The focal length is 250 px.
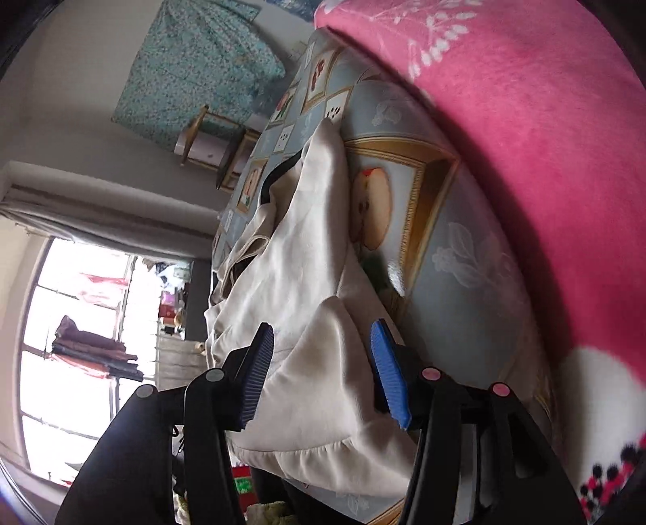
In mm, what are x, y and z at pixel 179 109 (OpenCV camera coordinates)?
(-1092, -1237, 1404)

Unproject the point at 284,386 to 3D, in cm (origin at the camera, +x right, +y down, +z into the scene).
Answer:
(-2.7, 9.0, 17.5)

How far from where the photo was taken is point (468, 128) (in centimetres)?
12.6

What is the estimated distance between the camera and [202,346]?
234.6 cm

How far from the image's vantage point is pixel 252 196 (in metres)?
0.480

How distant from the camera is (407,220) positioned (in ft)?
0.466

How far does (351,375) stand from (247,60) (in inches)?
77.39

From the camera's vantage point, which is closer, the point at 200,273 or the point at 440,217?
the point at 440,217

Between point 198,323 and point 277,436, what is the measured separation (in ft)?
5.097

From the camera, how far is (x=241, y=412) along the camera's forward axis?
0.224 feet

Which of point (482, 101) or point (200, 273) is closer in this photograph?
point (482, 101)

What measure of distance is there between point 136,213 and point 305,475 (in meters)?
2.037

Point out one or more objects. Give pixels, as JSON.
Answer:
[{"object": "pink blanket", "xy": [525, 133]}]

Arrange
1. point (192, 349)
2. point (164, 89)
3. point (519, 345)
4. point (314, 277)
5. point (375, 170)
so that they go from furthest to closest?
1. point (192, 349)
2. point (164, 89)
3. point (314, 277)
4. point (375, 170)
5. point (519, 345)

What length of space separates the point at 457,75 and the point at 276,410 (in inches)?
11.77

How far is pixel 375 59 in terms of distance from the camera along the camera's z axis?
206mm

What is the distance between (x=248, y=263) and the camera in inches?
13.93

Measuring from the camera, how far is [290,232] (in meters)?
0.247
